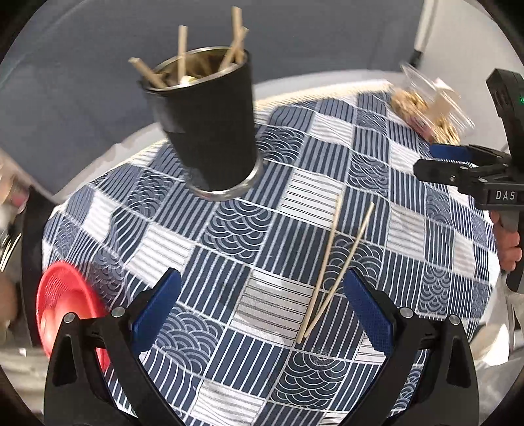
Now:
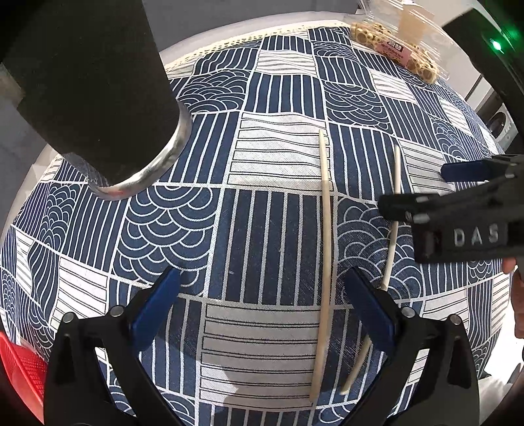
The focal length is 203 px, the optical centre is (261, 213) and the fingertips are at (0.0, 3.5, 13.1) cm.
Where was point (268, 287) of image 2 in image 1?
[287, 268]
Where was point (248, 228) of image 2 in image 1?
[285, 237]
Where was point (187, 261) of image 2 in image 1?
[248, 245]
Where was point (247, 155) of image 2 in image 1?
[293, 197]
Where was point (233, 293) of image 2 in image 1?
[268, 267]
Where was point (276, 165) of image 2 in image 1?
[307, 207]
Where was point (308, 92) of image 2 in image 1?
[339, 160]
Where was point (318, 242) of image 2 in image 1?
[318, 253]
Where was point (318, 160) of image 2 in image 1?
[333, 210]
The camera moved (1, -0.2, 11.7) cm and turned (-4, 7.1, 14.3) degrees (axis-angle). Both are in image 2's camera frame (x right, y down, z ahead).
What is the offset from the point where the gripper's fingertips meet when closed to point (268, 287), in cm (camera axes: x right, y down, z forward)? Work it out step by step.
Same point in image 1: (287, 268)
Lens distortion: small
With the camera's turn undone = (287, 268) rotated by (4, -7.1, -14.3) degrees = (272, 248)
Shift in y = 248 - 287 = -39 px
Pixels from centre = 248 - 213 = 35 px
Depth = (focal length * move down - pixels from centre * move ahead) / shift = (203 * (-0.2) - 35 * 11.7) / (-39) = (-40.6 - 409.5) / (-39) = -450.1 / (-39) = 11.5 cm
Right of the camera ~ 0.4 cm
Down from the camera ~ 4.4 cm
Offset = (right, down, depth) - fingertips = (0.4, 4.4, 11.5) - (0.0, 3.5, 13.1) = (0.4, 0.9, -1.6) cm
Between the fingers? yes
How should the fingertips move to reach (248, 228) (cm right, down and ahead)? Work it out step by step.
Same point in image 1: (285, 237)
Lens distortion: small
With the camera's turn undone = (285, 237) rotated by (4, -7.1, -14.3) degrees = (263, 219)
Shift in x = 263 - 248 = 15 px
Pixels from centre = 263 - 261 = 2 px
Depth = (focal length * move right - pixels from centre * move ahead) / shift = (203 * 1 - 2 * 11.7) / 15 = (203 - 23.4) / 15 = 179.6 / 15 = 12.0 cm
Right of the camera = (x - centre x) * depth / focal length = (248 - 261) * 12.0 / 203 = -0.8 cm
Down from the camera = (y - centre y) * depth / focal length = (228 - 213) * 12.0 / 203 = 0.9 cm
Offset = (right, down, depth) - fingertips = (-0.8, 0.9, 12.0) - (0.0, 3.5, 13.1) = (-0.8, -2.6, -1.1) cm
Between the fingers? no
